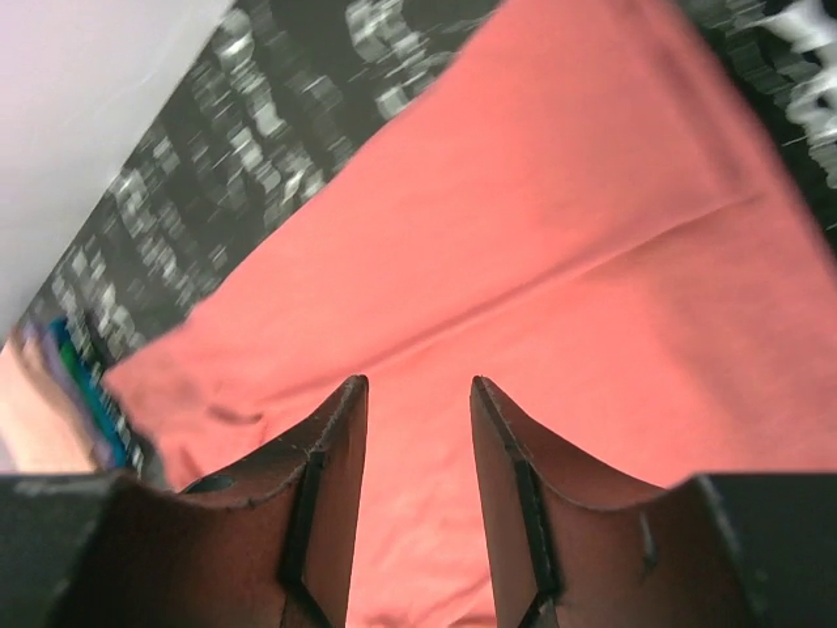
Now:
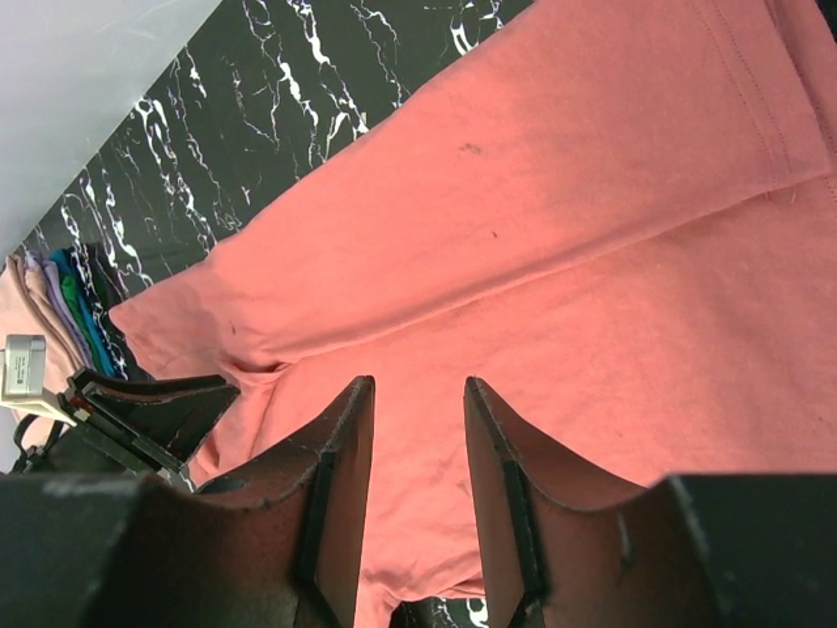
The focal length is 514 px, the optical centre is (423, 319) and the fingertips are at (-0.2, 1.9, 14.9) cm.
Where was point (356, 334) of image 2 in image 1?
[332, 381]
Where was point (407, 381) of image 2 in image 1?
[385, 424]
